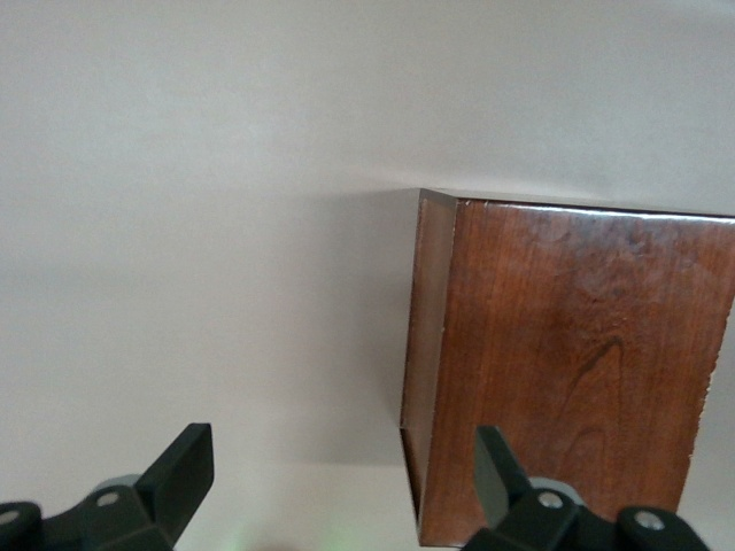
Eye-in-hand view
point x=378, y=88 depth estimate - 535mm.
measured depth of point x=698, y=68 - 543mm.
point-to-point distance point x=245, y=491–point x=698, y=68 - 834mm.
point x=520, y=474 distance to camera - 115mm.
point x=294, y=344 camera distance - 609mm.
point x=245, y=491 observed depth - 661mm.
